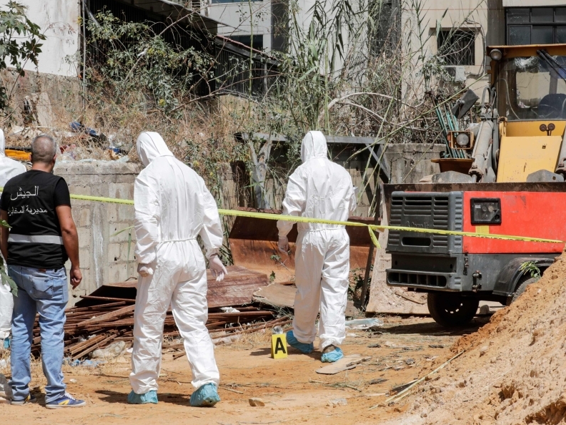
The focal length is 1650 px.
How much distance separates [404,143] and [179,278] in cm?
1669

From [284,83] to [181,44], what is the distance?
8052 mm

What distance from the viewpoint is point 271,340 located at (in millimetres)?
15732

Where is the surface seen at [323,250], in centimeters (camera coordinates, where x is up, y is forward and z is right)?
(-32, 1407, 34)

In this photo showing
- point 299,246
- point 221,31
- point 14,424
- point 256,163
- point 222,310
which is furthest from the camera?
point 221,31

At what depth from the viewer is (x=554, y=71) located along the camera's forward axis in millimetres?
19241

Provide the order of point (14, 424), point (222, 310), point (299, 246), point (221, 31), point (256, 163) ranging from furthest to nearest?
point (221, 31) → point (256, 163) → point (222, 310) → point (299, 246) → point (14, 424)

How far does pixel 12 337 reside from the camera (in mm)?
10450

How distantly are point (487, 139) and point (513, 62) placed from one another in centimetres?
109

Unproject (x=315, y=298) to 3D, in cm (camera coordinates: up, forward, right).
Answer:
(-75, 1437, 28)

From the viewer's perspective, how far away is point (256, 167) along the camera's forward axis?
23.4m

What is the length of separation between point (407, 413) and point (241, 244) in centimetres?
1223

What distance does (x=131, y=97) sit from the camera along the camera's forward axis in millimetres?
23605

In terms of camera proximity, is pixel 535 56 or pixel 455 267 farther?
pixel 535 56

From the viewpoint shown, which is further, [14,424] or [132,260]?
[132,260]

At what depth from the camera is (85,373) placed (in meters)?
13.2

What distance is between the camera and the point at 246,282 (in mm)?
18152

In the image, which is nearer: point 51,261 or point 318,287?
point 51,261

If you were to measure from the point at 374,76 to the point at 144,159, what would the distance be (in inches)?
684

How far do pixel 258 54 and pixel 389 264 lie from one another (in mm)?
13531

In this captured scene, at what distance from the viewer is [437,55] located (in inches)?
1158

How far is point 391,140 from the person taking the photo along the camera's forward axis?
28.6m

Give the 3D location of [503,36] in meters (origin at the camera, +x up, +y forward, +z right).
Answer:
(4.86, 45.48, 6.08)
